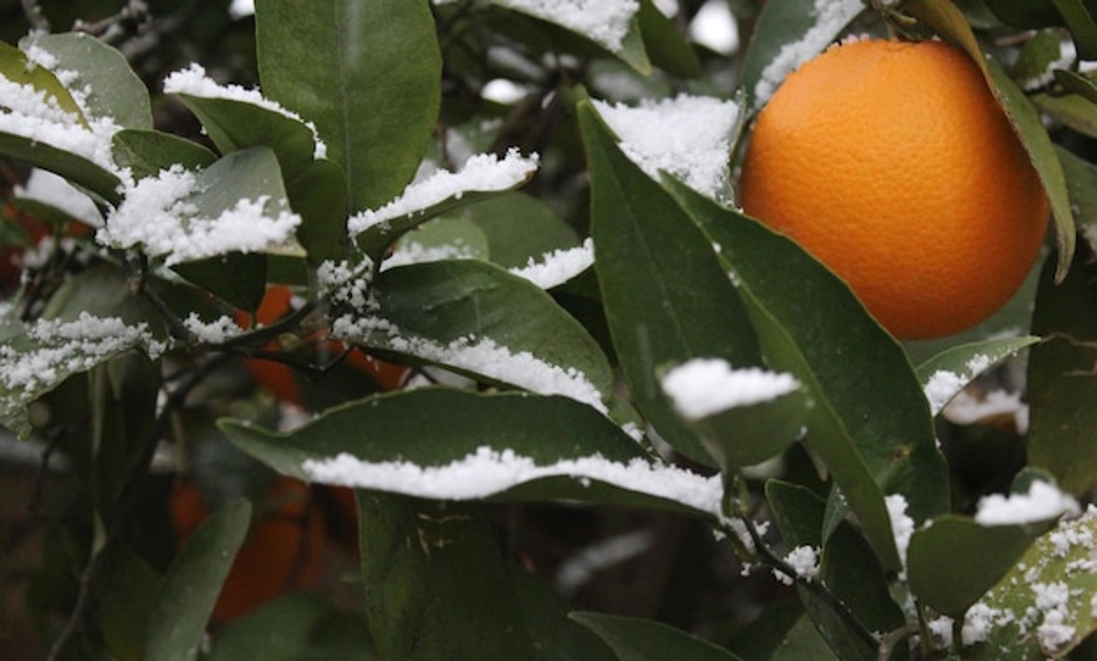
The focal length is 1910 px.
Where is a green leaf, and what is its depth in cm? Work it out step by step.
Position in the image: (477, 440)
Edge pixels: (221, 426), (719, 483)
Span in the image = sqrt((719 - 221)**2 + (483 - 426)**2) = 501 px
Real span ~ 10.3 cm
Depth = focal length * real span / span in the image = 1910 * 10.3 / 501 = 39.3 cm
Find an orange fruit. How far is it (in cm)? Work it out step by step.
Position in the image: (901, 181)
Edge pixels: (789, 76), (1013, 290)
Span in the image = sqrt((1013 - 789)**2 + (290 - 76)**2) = 310 px
Real span ~ 7.8 cm
Depth = focal length * real span / span in the image = 1910 * 7.8 / 310 = 48.1 cm
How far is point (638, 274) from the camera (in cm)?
39.4
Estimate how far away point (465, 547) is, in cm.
46.8
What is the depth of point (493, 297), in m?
0.446
